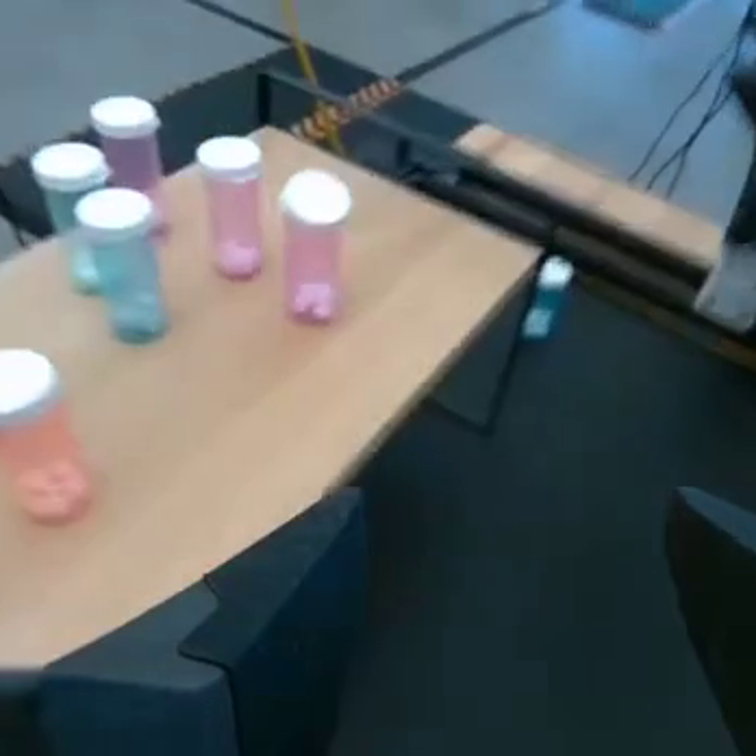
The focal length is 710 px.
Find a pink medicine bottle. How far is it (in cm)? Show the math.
Pixel: (316, 198)
Edges: (285, 246), (342, 246)
Size in pixels = 342 - 285 = 57 px
Real size: about 2.3 cm
Distance = focal length * real size / size in pixels = 710 * 2.3 / 57 = 28.6 cm
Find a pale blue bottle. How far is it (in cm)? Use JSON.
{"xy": [118, 218], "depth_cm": 26.0}
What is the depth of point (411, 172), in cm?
66.6
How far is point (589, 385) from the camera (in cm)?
53.4
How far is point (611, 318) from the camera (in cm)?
59.1
